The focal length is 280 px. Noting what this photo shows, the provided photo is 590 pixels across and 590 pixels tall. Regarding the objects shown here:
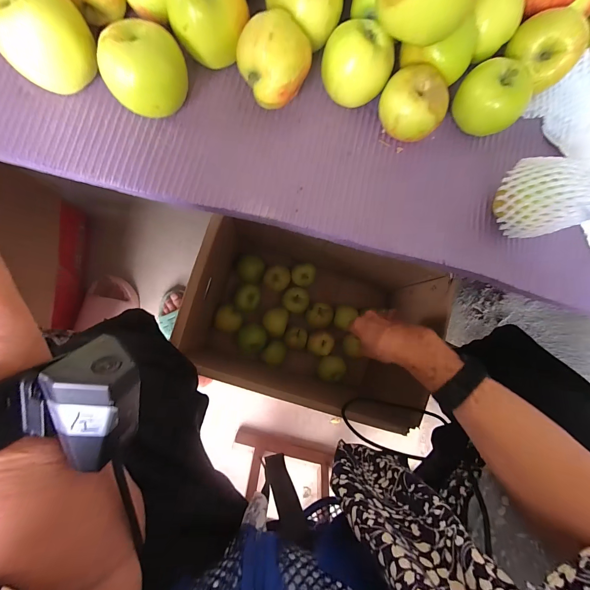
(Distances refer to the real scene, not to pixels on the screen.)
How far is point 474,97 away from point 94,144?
35.8cm

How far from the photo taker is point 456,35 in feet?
0.79

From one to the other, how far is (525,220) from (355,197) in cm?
15.5

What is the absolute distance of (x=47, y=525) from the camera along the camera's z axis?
14.7 centimetres

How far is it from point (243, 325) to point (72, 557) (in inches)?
19.62

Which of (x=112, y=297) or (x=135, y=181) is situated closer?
(x=135, y=181)

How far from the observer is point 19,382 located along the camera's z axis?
12.7 cm

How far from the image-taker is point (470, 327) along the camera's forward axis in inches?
25.43

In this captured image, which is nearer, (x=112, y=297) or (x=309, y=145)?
(x=309, y=145)

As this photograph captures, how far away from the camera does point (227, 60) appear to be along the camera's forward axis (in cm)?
25.6

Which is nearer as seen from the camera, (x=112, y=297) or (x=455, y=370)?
(x=455, y=370)

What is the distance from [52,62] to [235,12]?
0.495 feet

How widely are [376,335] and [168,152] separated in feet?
1.02

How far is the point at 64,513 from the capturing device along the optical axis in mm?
154

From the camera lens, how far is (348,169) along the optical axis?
0.928 ft

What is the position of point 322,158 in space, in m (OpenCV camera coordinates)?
(0.027, -0.136, 0.281)

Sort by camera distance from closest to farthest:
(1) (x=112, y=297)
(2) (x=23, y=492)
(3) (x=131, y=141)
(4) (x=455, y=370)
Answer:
(2) (x=23, y=492), (3) (x=131, y=141), (4) (x=455, y=370), (1) (x=112, y=297)

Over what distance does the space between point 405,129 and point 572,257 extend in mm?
229

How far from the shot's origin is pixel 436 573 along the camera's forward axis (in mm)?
191

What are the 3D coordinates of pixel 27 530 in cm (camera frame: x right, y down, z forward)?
(-13.4, 11.7, 14.1)

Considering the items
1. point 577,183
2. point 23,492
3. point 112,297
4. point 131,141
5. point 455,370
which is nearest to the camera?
point 23,492

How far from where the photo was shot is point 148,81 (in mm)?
228

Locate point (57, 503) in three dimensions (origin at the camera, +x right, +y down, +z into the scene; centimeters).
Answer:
(-12.6, 11.1, 15.0)
